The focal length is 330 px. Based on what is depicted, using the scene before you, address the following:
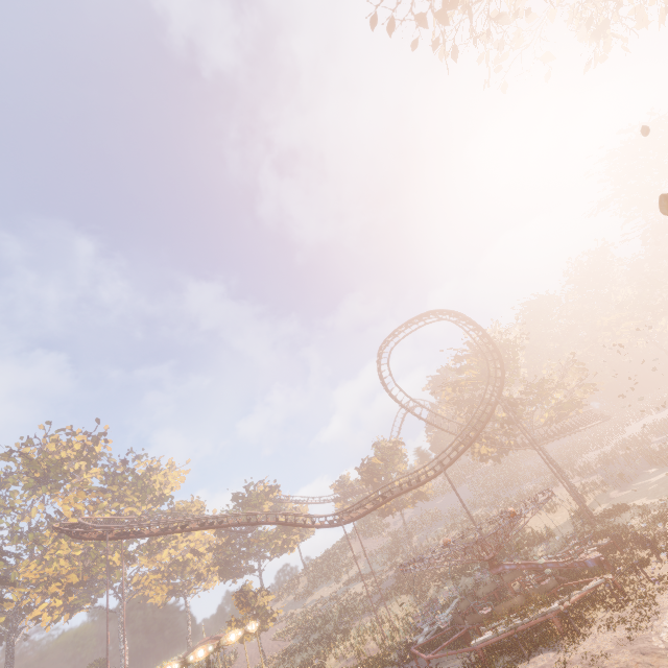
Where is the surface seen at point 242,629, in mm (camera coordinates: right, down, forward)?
(-6392, 20709, 23375)

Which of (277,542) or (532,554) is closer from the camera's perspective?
(532,554)

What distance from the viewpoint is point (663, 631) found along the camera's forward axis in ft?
31.5

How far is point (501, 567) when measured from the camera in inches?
716

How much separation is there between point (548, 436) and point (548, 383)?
670 cm

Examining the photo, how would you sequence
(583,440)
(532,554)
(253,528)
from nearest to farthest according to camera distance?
(532,554), (253,528), (583,440)

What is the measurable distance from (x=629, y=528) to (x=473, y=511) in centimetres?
3584

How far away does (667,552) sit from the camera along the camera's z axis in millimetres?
13781

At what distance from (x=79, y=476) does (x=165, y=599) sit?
25210 millimetres

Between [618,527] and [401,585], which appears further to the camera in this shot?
[401,585]

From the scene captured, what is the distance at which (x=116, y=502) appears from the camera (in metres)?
53.8

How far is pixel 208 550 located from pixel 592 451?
6364 centimetres

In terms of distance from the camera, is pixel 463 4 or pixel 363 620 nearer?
pixel 463 4

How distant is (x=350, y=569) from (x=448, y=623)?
163ft

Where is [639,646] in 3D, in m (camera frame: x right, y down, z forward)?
(8.59, 8.80, 9.40)

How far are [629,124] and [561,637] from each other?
73.1 meters

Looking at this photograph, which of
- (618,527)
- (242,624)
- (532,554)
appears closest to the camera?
(618,527)

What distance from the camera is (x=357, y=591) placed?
4491cm

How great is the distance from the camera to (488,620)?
14.8 meters

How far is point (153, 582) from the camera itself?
5203 cm

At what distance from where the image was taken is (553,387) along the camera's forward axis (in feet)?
119

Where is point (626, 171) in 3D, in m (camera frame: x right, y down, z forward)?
(49.06, -27.20, 55.97)

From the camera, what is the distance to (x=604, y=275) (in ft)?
186
